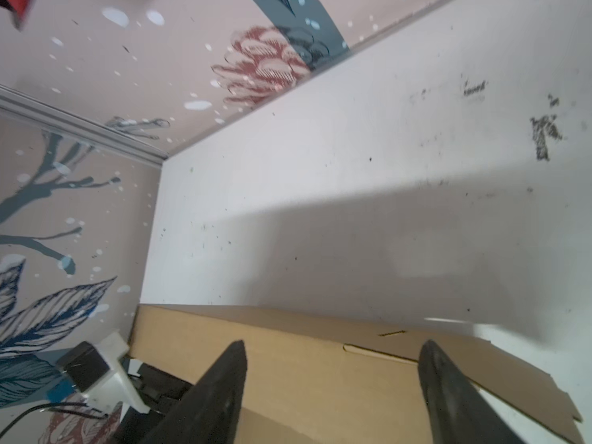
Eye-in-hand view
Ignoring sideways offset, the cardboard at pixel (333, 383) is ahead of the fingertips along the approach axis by 0.029m.
